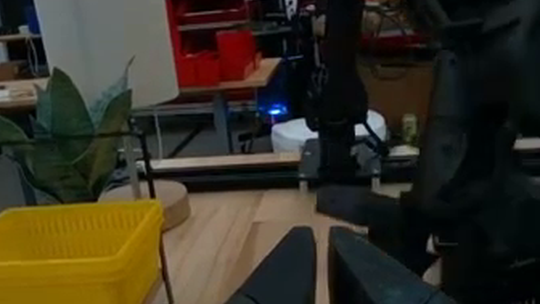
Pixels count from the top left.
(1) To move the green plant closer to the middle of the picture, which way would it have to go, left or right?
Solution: right
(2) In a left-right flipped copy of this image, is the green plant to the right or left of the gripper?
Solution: right
